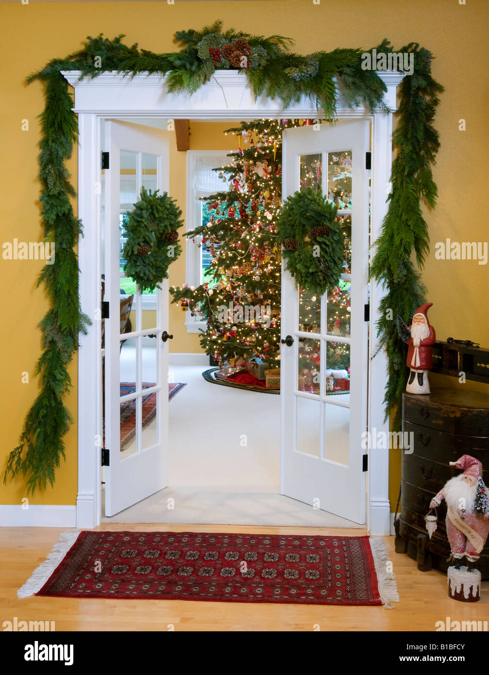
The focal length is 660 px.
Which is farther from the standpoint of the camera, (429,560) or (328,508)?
(328,508)

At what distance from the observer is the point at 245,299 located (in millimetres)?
6996

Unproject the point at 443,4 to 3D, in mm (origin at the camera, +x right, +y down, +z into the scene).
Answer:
(1040, -1742, 3434)

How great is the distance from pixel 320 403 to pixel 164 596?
1.44 metres

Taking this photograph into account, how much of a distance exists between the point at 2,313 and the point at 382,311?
2090 mm

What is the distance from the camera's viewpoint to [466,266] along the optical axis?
352 centimetres

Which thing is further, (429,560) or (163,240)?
(163,240)

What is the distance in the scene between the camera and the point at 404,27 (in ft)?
11.3

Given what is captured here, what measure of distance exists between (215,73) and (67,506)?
2489 mm

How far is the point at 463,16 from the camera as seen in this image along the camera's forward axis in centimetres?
342

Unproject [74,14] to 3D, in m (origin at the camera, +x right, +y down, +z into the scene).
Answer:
(-0.90, -1.72, 3.49)

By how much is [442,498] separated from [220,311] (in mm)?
4486

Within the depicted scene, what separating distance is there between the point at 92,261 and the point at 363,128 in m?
1.64

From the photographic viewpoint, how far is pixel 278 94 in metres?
3.40

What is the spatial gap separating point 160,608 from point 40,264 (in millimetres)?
1912

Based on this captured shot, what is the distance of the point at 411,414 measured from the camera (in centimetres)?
324

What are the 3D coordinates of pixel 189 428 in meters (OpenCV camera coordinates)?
(-0.49, 0.81, 5.90)

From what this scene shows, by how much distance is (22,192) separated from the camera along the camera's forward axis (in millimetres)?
3582

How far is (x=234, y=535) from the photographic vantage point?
354 centimetres

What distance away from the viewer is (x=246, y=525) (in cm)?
371
